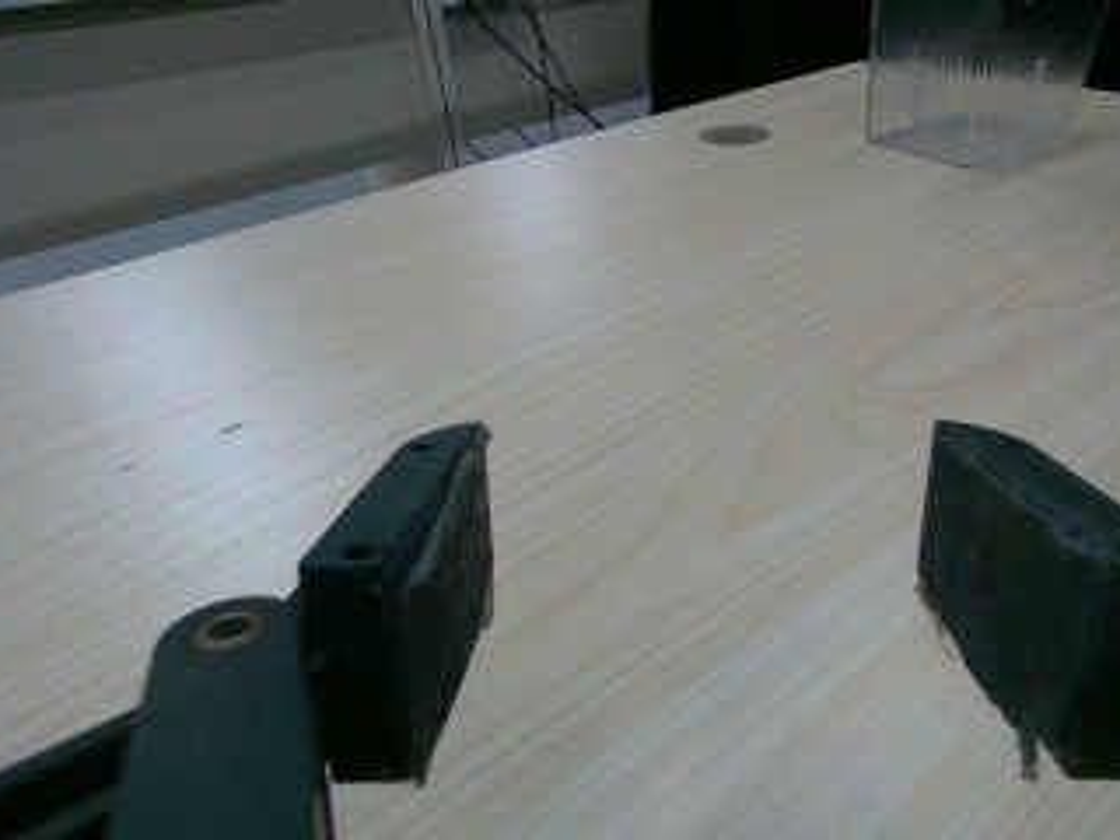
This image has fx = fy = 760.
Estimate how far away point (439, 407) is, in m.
0.265
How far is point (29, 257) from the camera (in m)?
1.169
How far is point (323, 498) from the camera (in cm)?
23.0
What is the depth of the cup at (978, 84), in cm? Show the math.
Actual size ≈ 12.2 cm
Edges: (869, 84), (1083, 84)
Size in pixels = 1083 − 869 = 214 px
Depth = focal length × actual size ÷ size in pixels = 760 × 12.2 ÷ 214 = 43.3 cm
